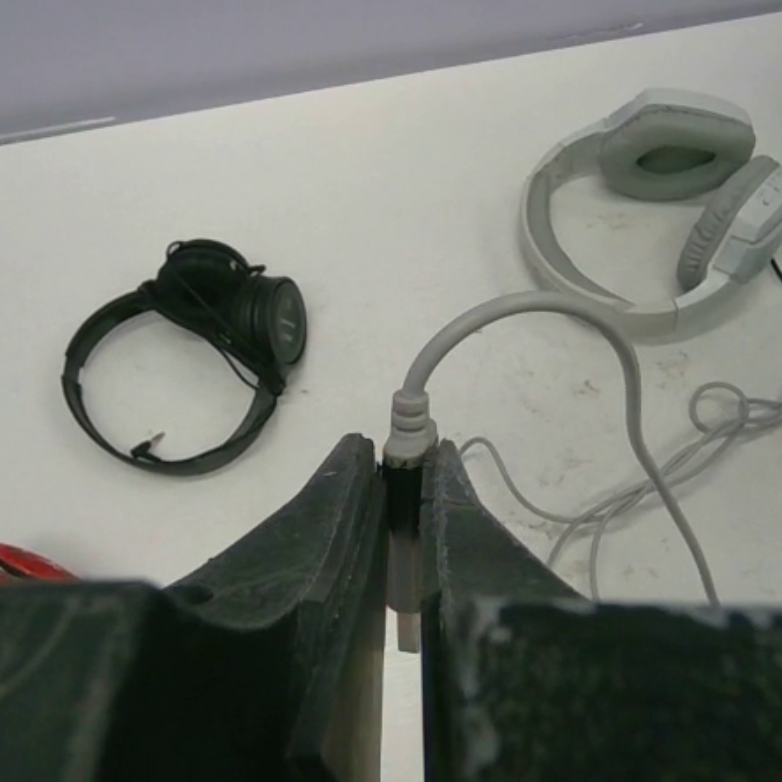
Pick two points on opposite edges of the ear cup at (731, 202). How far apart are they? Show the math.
True size ≈ 10.9 cm
Edges: (678, 281), (763, 156)
Size in pixels = √((763 − 678)² + (281 − 156)²) = 151 px
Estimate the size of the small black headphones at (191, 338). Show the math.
True size ≈ 16.6 cm
Edges: (126, 461), (237, 252)
Size in pixels = √((237 − 126)² + (461 − 252)²) = 237 px
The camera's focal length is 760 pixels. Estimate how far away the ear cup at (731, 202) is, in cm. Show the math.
Distance from the camera = focal length × true size ÷ size in pixels = 760 × 10.9 ÷ 151 = 54.9 cm
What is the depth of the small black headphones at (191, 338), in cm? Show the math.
Distance from the camera = focal length × true size ÷ size in pixels = 760 × 16.6 ÷ 237 = 53.2 cm
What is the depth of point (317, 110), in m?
0.69
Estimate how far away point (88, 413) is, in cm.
55.9
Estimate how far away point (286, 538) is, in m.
0.09
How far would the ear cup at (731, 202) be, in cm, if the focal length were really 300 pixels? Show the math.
Distance from the camera = focal length × true size ÷ size in pixels = 300 × 10.9 ÷ 151 = 21.7 cm
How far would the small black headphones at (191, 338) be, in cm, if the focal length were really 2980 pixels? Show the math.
Distance from the camera = focal length × true size ÷ size in pixels = 2980 × 16.6 ÷ 237 = 208.7 cm
